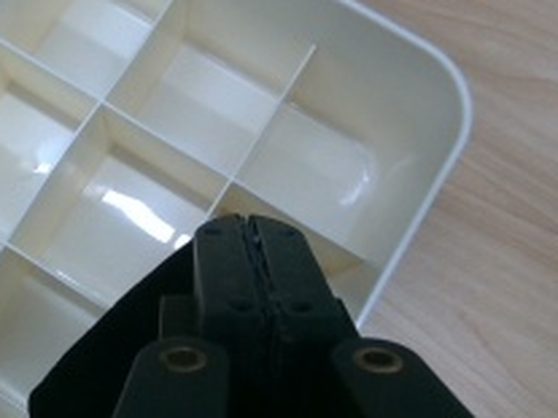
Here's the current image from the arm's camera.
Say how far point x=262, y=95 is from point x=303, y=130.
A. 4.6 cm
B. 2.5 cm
B. 2.5 cm
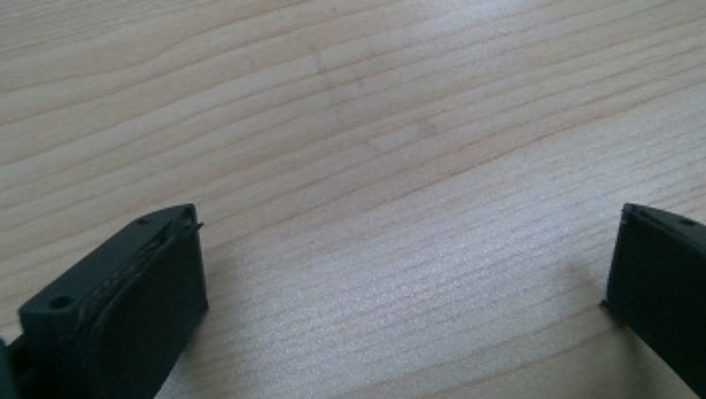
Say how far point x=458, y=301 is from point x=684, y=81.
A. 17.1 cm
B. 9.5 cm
B. 9.5 cm
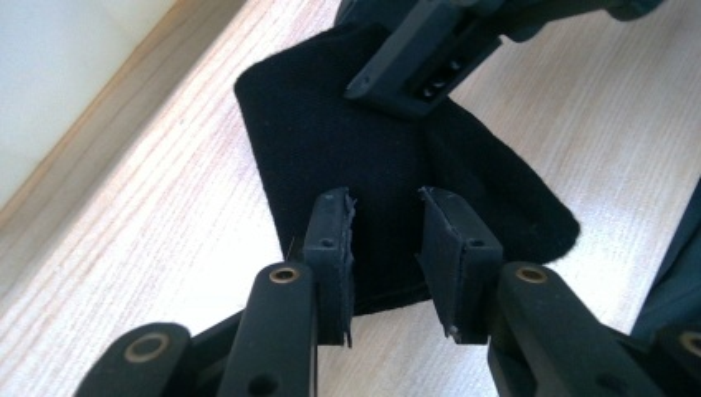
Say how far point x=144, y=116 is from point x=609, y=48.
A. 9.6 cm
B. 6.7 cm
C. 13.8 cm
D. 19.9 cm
D. 19.9 cm
